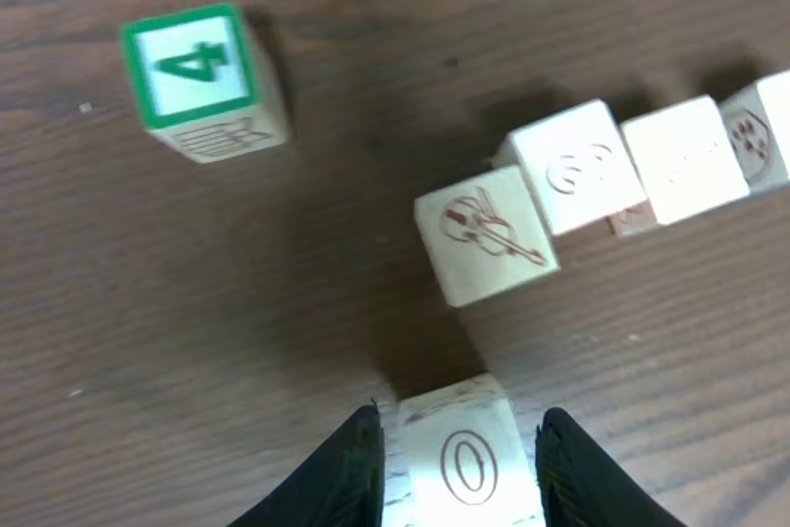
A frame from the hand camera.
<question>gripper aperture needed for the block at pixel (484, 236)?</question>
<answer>About 1.2 inches.</answer>
